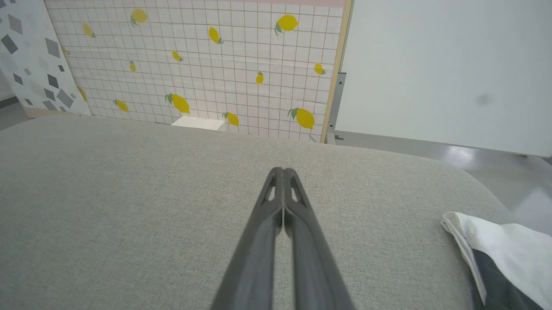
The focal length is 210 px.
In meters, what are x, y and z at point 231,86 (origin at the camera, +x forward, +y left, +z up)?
(0.924, 0.191, 0.298)

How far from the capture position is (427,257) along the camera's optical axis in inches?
9.51

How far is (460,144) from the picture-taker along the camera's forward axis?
1.04 meters

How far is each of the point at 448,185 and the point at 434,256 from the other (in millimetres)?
180

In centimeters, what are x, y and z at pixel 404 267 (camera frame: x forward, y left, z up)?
(23.0, -14.0, -12.4)

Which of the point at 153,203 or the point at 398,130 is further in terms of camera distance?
the point at 398,130

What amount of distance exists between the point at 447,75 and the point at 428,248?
955 millimetres

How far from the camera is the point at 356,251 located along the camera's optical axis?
242mm

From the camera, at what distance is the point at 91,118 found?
0.53 metres

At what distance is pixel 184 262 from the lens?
8.84 inches

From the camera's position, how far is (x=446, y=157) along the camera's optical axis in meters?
1.09

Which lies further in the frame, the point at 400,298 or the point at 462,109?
the point at 462,109

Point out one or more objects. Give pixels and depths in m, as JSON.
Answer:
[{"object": "garment", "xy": [504, 253], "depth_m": 0.220}]

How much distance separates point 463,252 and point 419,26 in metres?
0.92

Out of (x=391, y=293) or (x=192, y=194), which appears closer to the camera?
(x=391, y=293)

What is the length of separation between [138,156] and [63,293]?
226 mm

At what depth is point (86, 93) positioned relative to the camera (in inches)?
43.16

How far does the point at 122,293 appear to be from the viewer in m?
0.20
